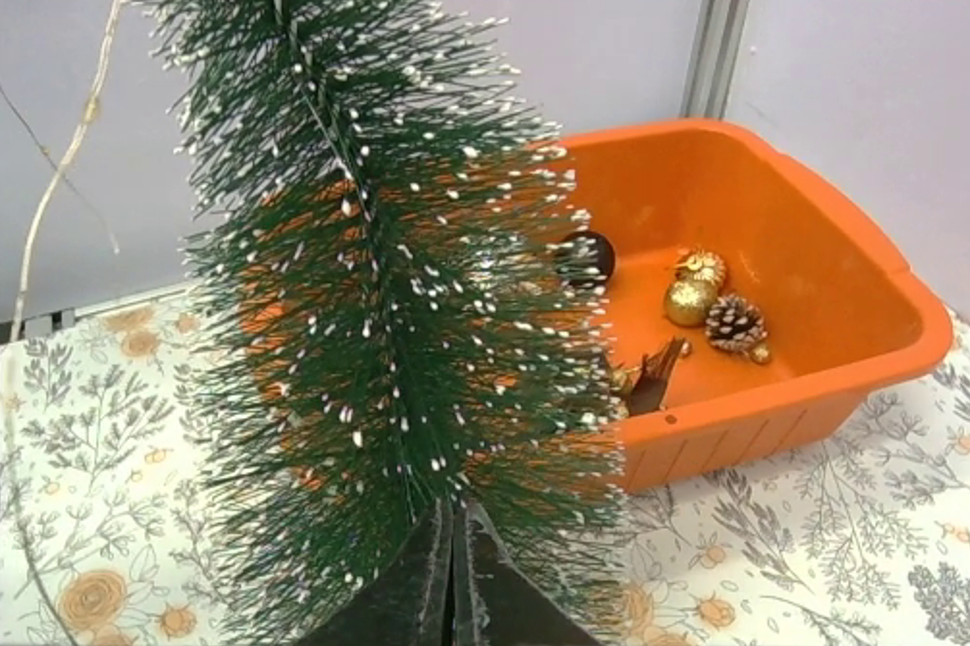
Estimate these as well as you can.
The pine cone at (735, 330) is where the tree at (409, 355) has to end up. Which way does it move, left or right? Right.
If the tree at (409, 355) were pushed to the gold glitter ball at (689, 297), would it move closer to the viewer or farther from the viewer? Farther.
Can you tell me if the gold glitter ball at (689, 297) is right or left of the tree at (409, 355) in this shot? Right.
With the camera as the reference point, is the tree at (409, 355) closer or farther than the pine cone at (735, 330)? Closer.
